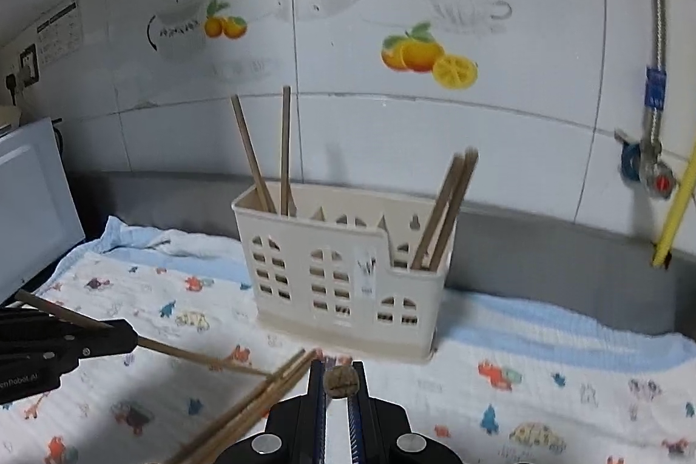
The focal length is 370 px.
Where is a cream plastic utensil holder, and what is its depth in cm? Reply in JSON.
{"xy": [331, 275], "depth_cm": 32.3}
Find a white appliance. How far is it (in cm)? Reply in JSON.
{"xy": [30, 223], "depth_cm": 46.7}
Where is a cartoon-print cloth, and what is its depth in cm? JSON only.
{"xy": [634, 423], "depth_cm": 25.7}
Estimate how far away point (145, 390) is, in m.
0.33
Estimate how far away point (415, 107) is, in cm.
35.9
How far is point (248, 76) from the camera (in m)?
0.40
